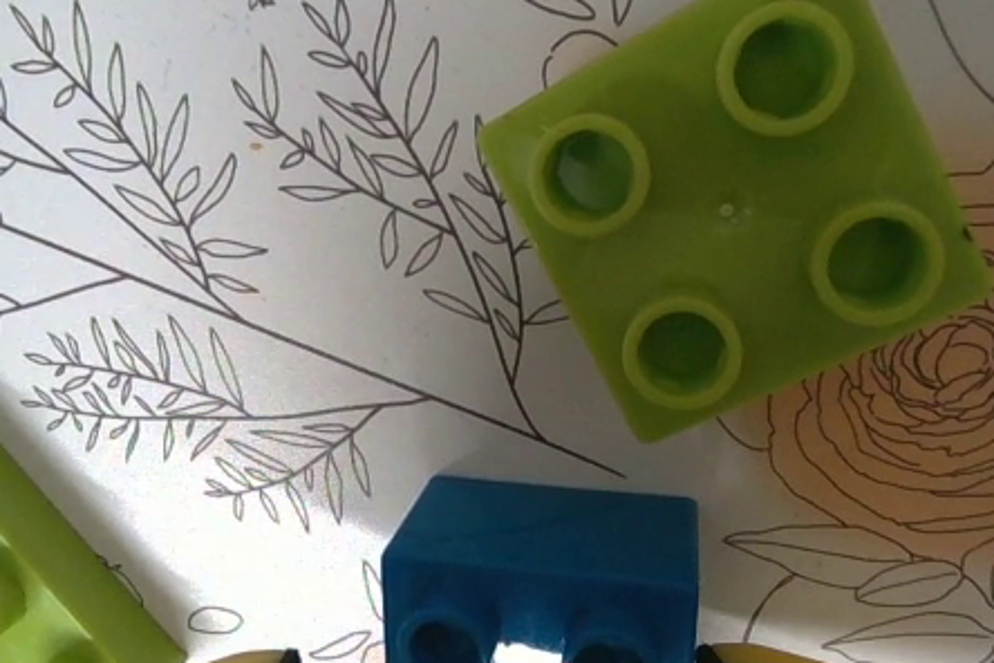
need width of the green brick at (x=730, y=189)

Approximately 3.1 cm

